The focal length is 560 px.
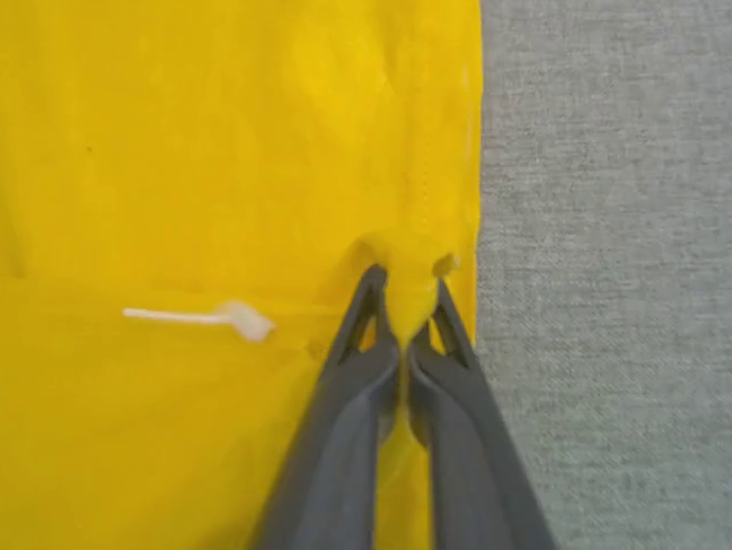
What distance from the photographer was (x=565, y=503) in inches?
4.32

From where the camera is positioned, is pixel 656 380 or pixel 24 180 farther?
pixel 24 180

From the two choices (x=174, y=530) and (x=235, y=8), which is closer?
(x=174, y=530)

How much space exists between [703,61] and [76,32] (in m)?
0.159

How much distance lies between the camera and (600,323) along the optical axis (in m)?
0.115

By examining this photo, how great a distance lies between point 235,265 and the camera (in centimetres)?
12.4

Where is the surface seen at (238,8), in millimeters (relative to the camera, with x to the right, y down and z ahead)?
(-33, -69, 139)

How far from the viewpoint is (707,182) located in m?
0.119

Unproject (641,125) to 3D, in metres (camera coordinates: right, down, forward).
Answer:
(0.063, -0.034, 0.123)

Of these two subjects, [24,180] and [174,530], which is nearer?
[174,530]

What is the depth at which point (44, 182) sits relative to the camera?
133mm

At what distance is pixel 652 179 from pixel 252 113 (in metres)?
0.093

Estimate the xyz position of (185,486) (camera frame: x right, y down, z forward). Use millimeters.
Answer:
(-36, 41, 114)

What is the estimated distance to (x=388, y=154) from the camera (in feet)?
0.407

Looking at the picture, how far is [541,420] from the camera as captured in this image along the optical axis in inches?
4.44

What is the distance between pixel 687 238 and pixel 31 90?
6.31 inches

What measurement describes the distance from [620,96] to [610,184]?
23mm

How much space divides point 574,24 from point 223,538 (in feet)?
0.455

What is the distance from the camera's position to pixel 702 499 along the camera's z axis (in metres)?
0.107

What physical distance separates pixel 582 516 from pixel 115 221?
11.7cm

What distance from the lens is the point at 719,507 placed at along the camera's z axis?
106 mm
